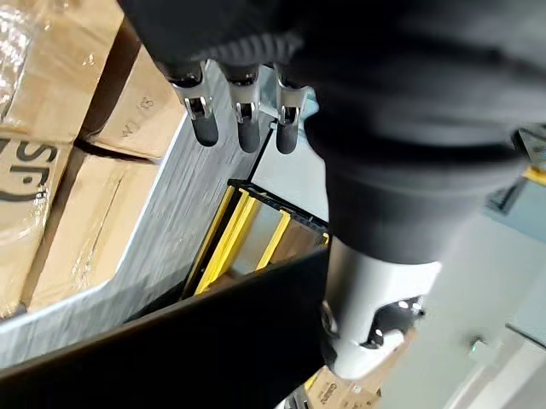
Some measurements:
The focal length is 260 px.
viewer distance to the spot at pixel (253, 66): 11.4 cm.
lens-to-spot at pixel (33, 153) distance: 28.6 cm.
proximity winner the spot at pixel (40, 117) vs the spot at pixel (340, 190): The spot at pixel (340, 190).
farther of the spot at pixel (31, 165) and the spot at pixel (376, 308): The spot at pixel (31, 165).
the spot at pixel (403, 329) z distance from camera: 8.5 cm.
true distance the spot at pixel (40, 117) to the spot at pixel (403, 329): 37.9 cm.
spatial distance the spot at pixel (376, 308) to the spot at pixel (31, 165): 38.9 cm.
